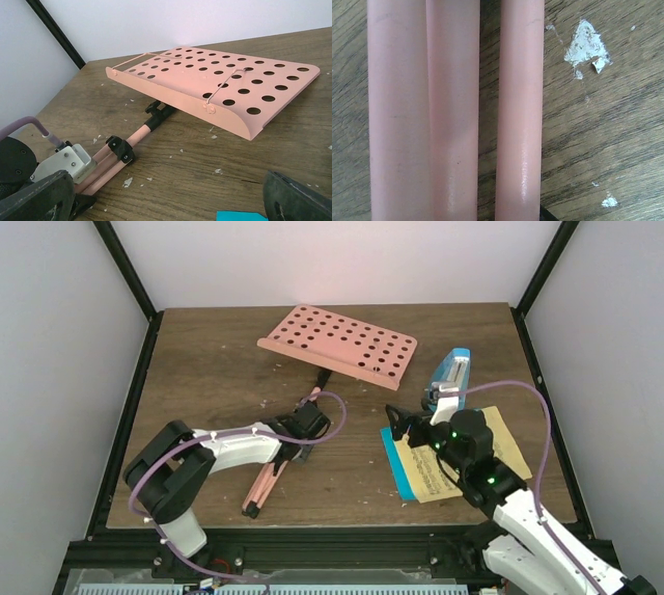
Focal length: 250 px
What move in the gripper's own frame would carry the fingertips to the folded leg tubes at (455, 129)?
Options: left by 0.005 m; up by 0.039 m; back by 0.005 m | left by 0.005 m; down by 0.039 m; back by 0.005 m
-> left by 0.005 m; up by 0.039 m; back by 0.005 m
